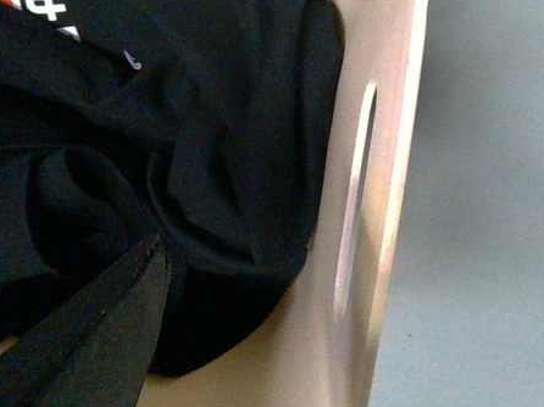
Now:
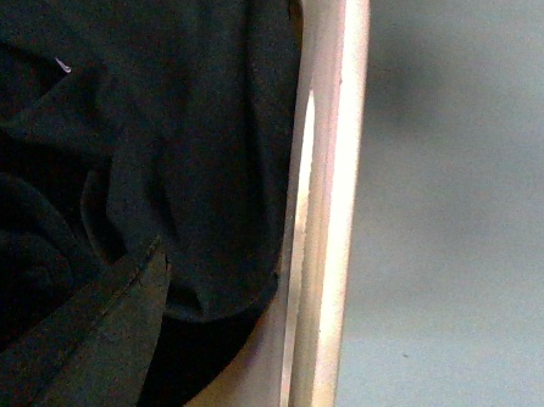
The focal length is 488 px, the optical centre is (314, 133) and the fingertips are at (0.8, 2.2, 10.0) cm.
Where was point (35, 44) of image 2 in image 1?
[115, 44]
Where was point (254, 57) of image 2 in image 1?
[305, 63]
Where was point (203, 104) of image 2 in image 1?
[262, 96]
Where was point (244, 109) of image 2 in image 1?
[295, 103]
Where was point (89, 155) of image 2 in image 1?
[152, 140]
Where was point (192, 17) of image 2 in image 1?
[253, 28]
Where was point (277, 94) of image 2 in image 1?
[322, 93]
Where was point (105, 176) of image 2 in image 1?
[168, 156]
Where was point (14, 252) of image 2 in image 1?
[86, 216]
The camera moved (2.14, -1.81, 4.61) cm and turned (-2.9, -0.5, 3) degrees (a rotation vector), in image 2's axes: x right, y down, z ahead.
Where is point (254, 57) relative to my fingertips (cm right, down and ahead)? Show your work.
Same point in image 1: (305, 63)
Lens distortion: small
With the camera's turn undone = (305, 63) rotated by (2.9, 0.5, -3) degrees = (305, 38)
Parallax in x = 305 - 254 = 51 px
Pixels from centre = 305 - 314 = -9 px
Depth = (focal length * move right - pixels from centre * move ahead) / parallax = (488 * 2.14 - (-9) * 4.61) / 51 = (1044.32 - (-41.49)) / 51 = 1085.81 / 51 = 21.3 cm
Right of the camera = (x - centre x) * depth / focal length = (254 - 314) * 21.3 / 488 = -2.6 cm
Down from the camera = (y - centre y) * depth / focal length = (57 - 133) * 21.3 / 488 = -3.3 cm
Offset = (right, down, depth) - fingertips = (-2.6, -3.3, 21.3) - (0.8, 2.2, 10.0) = (-3.4, -5.5, 11.3) cm
Between the fingers? no
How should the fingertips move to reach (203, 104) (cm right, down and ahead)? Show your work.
Same point in image 1: (262, 96)
Lens distortion: small
With the camera's turn undone = (262, 96) rotated by (2.9, 0.5, -3) degrees = (264, 74)
Parallax in x = 264 - 203 = 61 px
Pixels from centre = 264 - 314 = -50 px
Depth = (focal length * move right - pixels from centre * move ahead) / parallax = (488 * 2.14 - (-50) * 4.61) / 61 = (1044.32 - (-230.5)) / 61 = 1274.82 / 61 = 20.9 cm
Right of the camera = (x - centre x) * depth / focal length = (203 - 314) * 20.9 / 488 = -4.8 cm
Down from the camera = (y - centre y) * depth / focal length = (104 - 133) * 20.9 / 488 = -1.2 cm
Offset = (right, down, depth) - fingertips = (-4.8, -1.2, 20.9) - (0.8, 2.2, 10.0) = (-5.6, -3.4, 10.9) cm
Between the fingers? no
